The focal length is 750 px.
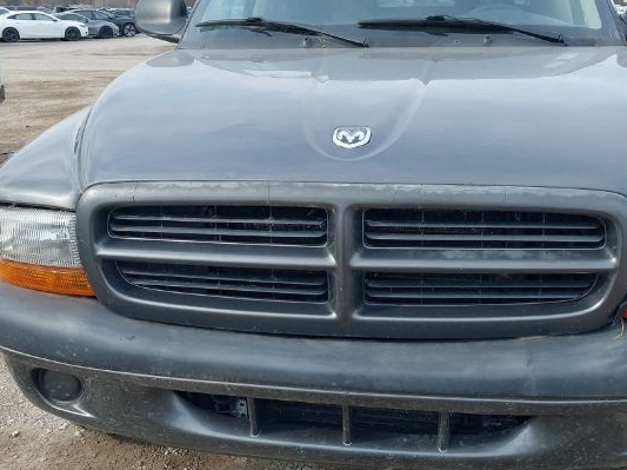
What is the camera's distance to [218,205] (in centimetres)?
188

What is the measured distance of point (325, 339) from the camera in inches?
74.6

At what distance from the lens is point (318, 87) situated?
7.38ft

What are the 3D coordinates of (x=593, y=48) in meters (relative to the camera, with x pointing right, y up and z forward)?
(1.05, 0.70, 2.74)

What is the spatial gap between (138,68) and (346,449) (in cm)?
163

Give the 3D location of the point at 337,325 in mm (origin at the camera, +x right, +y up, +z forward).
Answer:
(60, -226, 1866)

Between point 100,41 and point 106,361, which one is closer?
point 106,361

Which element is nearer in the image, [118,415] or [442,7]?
[118,415]

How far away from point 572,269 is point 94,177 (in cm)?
124

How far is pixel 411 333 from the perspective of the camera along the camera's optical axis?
185 cm

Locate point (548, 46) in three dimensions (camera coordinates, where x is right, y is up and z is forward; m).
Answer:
(0.88, 0.70, 2.73)

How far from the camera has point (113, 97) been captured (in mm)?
2441

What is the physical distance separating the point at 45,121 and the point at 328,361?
9.72 metres

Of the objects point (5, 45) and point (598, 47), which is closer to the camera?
point (598, 47)

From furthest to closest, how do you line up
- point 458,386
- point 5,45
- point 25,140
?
point 5,45 > point 25,140 > point 458,386

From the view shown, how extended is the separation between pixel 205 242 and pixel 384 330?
51 centimetres

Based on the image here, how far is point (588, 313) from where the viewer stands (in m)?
1.79

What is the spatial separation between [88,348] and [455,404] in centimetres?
95

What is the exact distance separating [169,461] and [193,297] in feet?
3.12

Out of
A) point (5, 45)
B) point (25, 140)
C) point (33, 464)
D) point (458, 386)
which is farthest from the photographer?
point (5, 45)

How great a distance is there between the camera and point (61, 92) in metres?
14.2

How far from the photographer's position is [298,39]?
289cm

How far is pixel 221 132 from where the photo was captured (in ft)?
6.67
